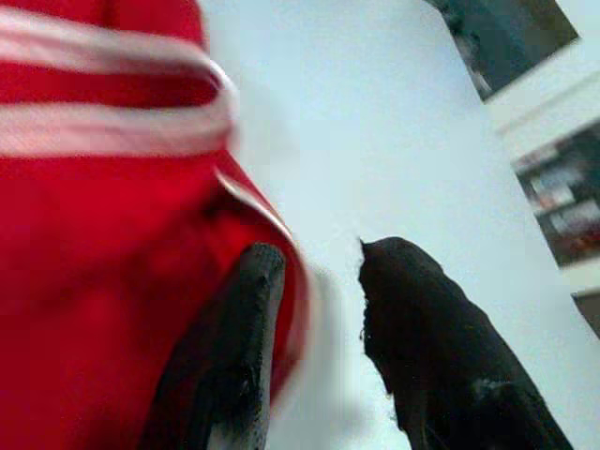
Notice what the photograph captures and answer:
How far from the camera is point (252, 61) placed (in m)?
0.21

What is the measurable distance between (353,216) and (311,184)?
31mm

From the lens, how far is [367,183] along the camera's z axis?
230 mm

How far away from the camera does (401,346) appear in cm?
7.2

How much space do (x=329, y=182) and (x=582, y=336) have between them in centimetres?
29.3

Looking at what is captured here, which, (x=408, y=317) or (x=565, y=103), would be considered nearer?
(x=408, y=317)

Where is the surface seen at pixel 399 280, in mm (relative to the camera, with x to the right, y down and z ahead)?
(21, 12, 77)

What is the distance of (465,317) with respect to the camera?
6.5 centimetres

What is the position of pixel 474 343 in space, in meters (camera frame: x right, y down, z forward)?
(0.029, 0.020, 0.061)

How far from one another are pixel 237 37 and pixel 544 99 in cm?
63.4

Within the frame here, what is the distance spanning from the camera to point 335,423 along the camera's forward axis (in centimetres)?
14.3

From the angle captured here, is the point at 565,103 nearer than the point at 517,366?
No

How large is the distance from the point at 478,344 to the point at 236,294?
43 mm

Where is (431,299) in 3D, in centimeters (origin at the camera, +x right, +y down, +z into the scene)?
(2.4, 1.4, 6.9)

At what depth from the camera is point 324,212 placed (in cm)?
19.2

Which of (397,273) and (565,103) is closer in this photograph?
(397,273)

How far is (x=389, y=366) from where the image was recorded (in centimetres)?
7.9

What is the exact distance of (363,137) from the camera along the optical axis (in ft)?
0.82

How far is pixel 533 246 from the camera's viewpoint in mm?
350

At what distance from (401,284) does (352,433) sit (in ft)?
0.33

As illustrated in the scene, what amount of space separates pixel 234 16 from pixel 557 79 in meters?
0.62
